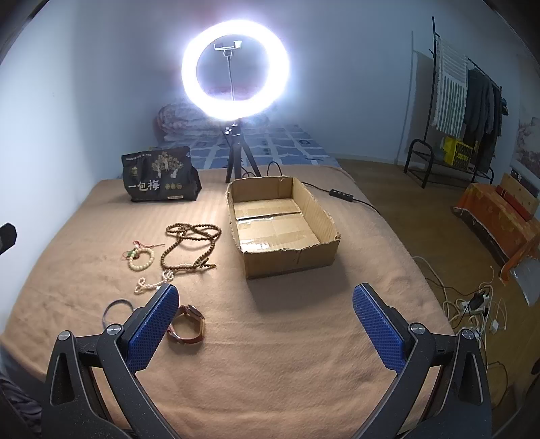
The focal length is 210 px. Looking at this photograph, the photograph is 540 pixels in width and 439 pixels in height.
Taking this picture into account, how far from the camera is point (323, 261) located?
342 mm

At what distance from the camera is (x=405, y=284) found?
1.030 ft

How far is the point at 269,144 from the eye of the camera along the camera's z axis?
1029 millimetres

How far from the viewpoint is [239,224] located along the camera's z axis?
0.449m

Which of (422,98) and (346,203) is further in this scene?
(422,98)

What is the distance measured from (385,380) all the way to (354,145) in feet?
6.470

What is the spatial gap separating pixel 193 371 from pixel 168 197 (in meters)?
0.455

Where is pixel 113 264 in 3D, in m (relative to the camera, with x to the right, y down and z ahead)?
(-0.317, 0.082, 0.344)

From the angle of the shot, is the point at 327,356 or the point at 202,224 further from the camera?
the point at 202,224

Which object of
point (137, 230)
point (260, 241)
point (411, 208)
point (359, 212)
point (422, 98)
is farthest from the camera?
point (422, 98)

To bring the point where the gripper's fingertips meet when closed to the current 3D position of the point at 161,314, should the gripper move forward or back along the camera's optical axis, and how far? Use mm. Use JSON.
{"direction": "back", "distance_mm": 46}

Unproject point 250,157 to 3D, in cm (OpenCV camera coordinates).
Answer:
(-4.2, -18.5, 55.2)

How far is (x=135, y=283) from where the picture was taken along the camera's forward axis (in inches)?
12.33

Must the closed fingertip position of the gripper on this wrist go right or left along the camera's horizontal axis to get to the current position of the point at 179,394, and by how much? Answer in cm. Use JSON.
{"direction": "left", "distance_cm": 10.9}

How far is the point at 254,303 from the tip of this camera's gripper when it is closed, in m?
0.190

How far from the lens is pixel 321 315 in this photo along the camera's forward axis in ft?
0.917

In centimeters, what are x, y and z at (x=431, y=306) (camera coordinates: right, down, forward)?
(30.4, 14.9, 26.8)

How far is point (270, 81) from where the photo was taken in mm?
393

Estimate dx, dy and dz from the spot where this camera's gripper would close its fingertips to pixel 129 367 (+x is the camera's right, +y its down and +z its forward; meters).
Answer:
(-0.051, 0.016, -0.079)

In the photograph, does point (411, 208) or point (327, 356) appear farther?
point (411, 208)

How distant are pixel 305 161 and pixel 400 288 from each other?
0.634 metres

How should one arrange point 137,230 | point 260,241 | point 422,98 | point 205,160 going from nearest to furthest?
point 260,241 < point 137,230 < point 205,160 < point 422,98

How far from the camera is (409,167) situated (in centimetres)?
174.1

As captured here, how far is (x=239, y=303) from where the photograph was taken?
299 millimetres

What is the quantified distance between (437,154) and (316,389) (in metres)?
2.051

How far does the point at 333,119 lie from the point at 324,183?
52.78 inches

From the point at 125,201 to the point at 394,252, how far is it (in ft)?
2.465
